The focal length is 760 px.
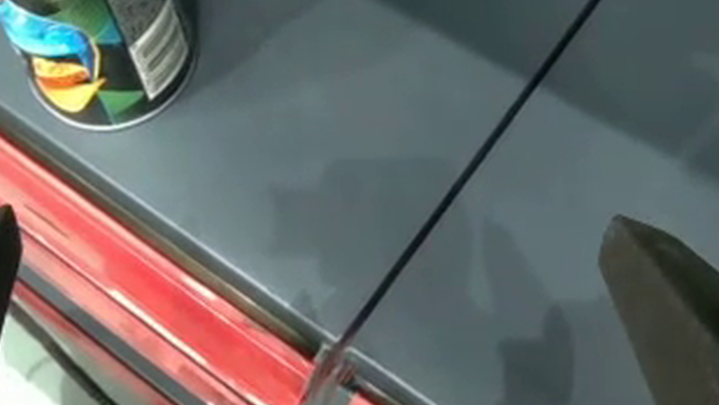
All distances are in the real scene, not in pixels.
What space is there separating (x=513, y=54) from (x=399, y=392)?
13.9cm

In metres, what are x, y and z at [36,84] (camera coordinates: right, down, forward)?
(-0.118, -0.043, 0.272)

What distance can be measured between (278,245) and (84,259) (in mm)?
90

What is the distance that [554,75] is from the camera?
0.306 metres

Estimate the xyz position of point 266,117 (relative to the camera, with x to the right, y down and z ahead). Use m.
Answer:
(-0.036, -0.032, 0.292)

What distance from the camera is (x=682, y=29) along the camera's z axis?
0.317 metres

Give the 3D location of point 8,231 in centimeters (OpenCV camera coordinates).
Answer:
(-5.3, 0.4, 11.0)

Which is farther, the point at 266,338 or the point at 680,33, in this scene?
the point at 680,33

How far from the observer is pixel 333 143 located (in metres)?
0.289

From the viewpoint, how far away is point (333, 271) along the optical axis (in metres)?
0.267

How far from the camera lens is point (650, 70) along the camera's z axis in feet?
1.012

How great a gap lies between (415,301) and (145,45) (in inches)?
4.91

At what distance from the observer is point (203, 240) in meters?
0.268

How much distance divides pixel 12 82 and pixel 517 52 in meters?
0.198

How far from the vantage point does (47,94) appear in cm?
26.6

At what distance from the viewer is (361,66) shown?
0.999 ft

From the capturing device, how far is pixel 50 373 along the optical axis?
1259 mm

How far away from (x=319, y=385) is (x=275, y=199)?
0.224ft

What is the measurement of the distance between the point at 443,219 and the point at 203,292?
8.8 centimetres
